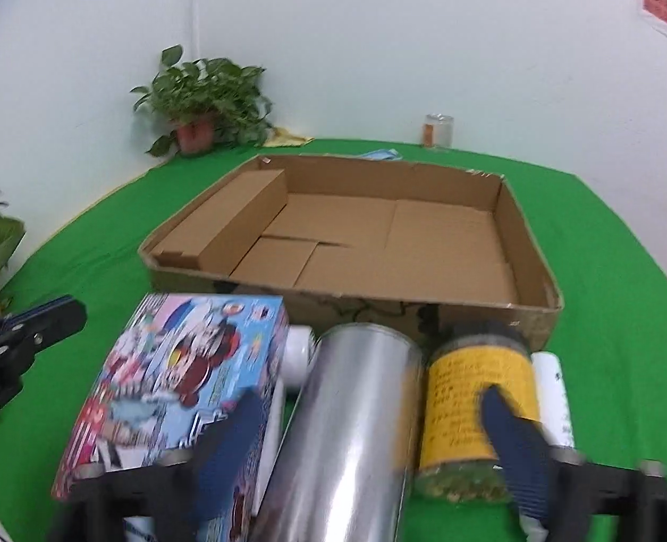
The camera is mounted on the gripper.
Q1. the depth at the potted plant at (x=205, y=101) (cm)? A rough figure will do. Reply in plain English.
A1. The potted plant at (x=205, y=101) is at a depth of 76 cm.

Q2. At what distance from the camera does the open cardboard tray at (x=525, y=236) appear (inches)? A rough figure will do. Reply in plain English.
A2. The distance between the lens and the open cardboard tray at (x=525, y=236) is 12 in.

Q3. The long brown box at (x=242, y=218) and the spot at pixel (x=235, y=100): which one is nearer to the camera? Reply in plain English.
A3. Between the long brown box at (x=242, y=218) and the spot at pixel (x=235, y=100), the lens is nearest to the long brown box at (x=242, y=218).

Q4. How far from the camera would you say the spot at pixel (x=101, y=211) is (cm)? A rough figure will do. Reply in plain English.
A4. Looking through the camera, the spot at pixel (x=101, y=211) is about 62 cm away.

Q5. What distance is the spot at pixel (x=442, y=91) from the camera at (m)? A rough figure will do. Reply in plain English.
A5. From where the picture was taken, the spot at pixel (x=442, y=91) is about 0.78 m away.

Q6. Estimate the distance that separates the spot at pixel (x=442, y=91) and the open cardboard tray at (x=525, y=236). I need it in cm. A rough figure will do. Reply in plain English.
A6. The spot at pixel (x=442, y=91) and the open cardboard tray at (x=525, y=236) sit about 66 cm from each other.

